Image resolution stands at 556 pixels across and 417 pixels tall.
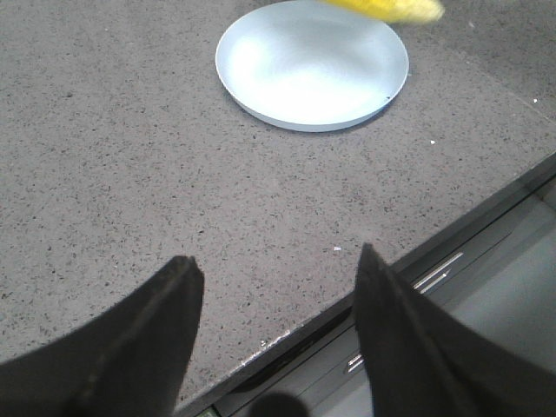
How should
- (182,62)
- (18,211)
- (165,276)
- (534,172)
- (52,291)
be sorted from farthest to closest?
(182,62) > (534,172) > (18,211) > (52,291) > (165,276)

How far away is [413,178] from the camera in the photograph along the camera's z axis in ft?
1.141

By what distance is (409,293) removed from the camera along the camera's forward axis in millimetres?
95

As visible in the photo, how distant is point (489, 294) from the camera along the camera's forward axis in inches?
44.03

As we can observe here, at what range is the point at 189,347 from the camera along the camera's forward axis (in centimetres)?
11.2

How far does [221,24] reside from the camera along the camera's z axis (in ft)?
1.543

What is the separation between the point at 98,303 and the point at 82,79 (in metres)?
0.236

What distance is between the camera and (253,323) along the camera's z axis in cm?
28.0

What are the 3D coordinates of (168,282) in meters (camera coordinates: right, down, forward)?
(-0.025, 0.022, 0.099)

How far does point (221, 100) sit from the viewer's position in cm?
40.1

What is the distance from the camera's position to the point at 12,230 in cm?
32.1

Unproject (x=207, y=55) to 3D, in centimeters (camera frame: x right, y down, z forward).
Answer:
(-7.3, -13.8, 43.9)

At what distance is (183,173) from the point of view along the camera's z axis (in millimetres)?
351

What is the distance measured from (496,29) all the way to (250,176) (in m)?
0.326

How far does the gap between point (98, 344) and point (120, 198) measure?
0.922ft

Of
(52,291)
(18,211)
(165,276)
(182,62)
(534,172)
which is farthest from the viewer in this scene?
(182,62)

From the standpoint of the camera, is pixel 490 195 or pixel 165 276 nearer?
pixel 165 276

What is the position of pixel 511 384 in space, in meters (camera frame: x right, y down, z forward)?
(0.035, 0.029, 0.065)

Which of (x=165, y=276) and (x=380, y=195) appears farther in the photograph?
(x=380, y=195)

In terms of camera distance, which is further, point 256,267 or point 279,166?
point 279,166

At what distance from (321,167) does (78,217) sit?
19.5 cm

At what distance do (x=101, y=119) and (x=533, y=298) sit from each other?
1.149 metres
